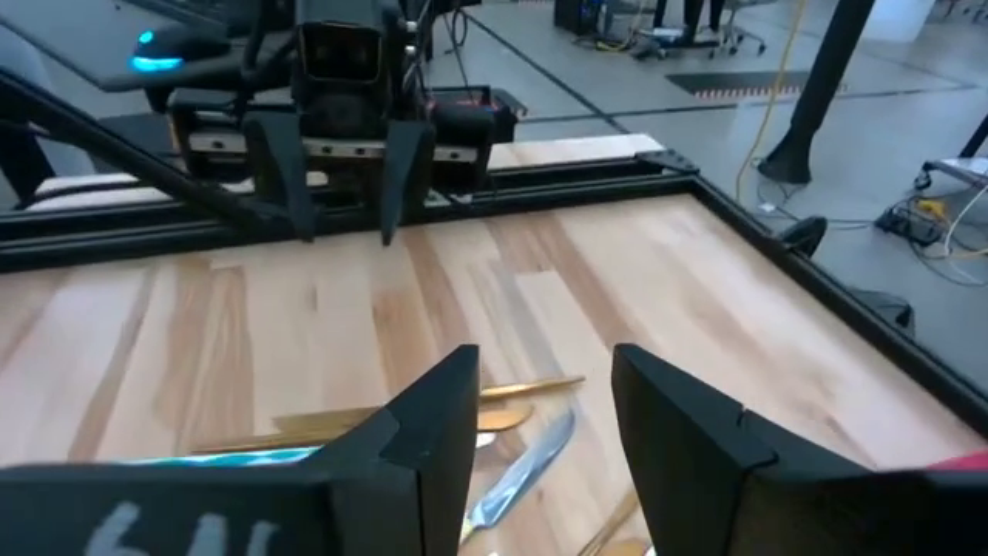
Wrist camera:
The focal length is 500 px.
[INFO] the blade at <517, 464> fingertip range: 23.5 cm
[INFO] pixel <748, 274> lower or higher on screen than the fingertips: higher
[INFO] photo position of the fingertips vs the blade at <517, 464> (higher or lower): higher
